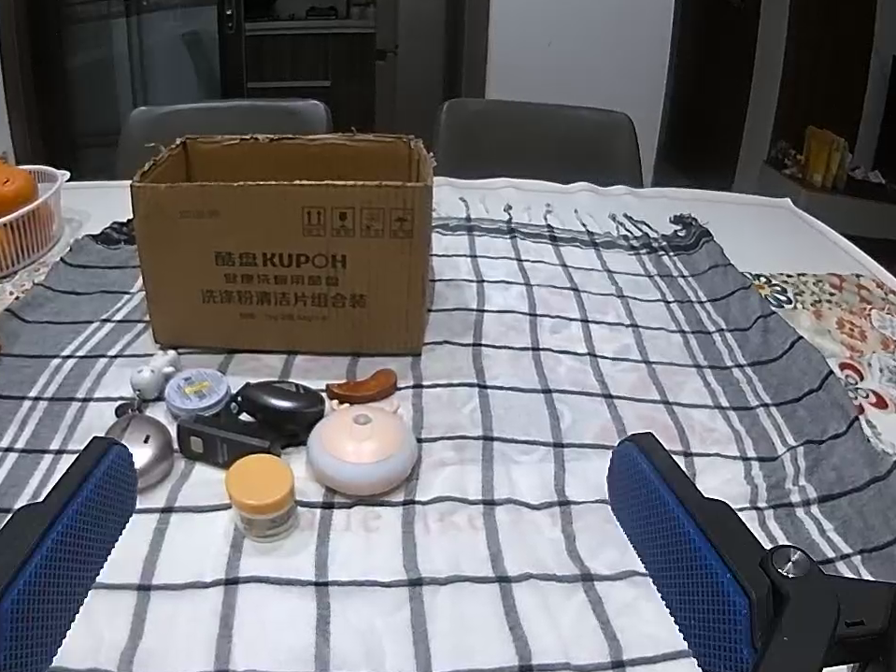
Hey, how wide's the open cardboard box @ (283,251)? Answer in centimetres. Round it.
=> 23 centimetres
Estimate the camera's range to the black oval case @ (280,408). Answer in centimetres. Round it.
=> 37 centimetres
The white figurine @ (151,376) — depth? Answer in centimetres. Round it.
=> 41 centimetres
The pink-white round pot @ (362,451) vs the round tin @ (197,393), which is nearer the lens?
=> the pink-white round pot
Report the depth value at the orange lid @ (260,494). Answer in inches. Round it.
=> 12 inches
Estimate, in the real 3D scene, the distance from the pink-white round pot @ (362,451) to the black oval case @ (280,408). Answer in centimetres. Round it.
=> 6 centimetres
